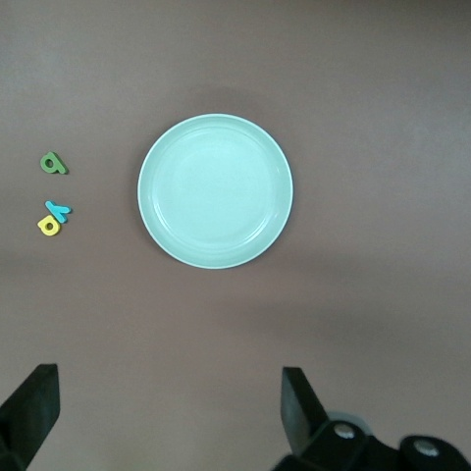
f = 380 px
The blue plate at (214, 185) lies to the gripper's right.
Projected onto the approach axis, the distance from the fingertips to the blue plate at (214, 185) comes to 35 centimeters.
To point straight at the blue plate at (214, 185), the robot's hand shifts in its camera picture up.
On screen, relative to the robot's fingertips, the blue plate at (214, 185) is higher.
